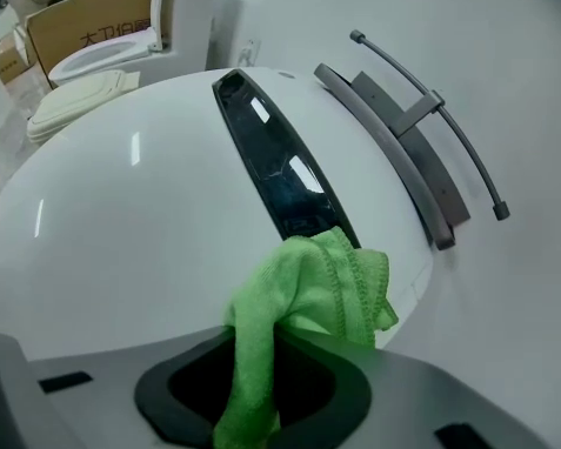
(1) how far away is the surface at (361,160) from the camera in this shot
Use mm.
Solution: approximately 166 millimeters
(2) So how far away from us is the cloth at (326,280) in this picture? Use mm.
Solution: approximately 104 millimeters
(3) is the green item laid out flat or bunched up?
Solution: bunched up
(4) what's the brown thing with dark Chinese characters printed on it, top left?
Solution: a cardboard box
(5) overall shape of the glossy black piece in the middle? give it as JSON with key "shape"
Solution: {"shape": "elongated, curved"}
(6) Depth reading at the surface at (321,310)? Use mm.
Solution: approximately 101 millimeters
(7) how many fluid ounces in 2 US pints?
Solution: 32 fluid ounces
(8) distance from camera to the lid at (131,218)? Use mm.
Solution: approximately 109 millimeters
